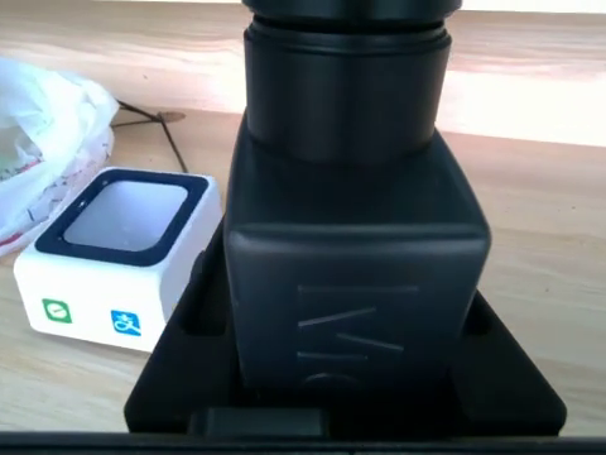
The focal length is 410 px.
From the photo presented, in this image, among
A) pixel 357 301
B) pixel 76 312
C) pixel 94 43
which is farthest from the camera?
pixel 94 43

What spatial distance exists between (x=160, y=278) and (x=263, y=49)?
0.192 metres

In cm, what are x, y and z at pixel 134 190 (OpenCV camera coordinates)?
(-12.2, -2.7, 29.3)

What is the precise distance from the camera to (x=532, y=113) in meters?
0.509

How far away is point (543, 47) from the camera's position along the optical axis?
18.51 inches

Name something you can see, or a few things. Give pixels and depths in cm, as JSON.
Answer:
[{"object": "white scanner", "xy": [116, 273], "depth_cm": 22.8}, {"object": "black bottle", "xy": [350, 264], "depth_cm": 5.7}]

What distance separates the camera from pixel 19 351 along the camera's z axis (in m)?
0.253

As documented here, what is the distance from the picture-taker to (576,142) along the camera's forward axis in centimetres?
51.6

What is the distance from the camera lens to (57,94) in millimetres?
485

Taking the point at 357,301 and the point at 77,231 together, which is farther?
the point at 77,231

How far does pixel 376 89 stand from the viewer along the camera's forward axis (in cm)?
6.1

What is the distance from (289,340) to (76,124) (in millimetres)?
459

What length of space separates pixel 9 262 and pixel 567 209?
1.621ft

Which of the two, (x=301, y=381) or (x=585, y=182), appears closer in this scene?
(x=301, y=381)

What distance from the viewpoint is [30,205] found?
13.66 inches

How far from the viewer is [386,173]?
0.066 m

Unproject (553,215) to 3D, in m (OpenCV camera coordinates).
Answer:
(0.232, -0.011, 0.389)

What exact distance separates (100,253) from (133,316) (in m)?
0.042
